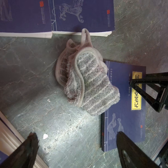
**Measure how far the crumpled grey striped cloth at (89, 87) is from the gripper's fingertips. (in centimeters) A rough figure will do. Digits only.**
7

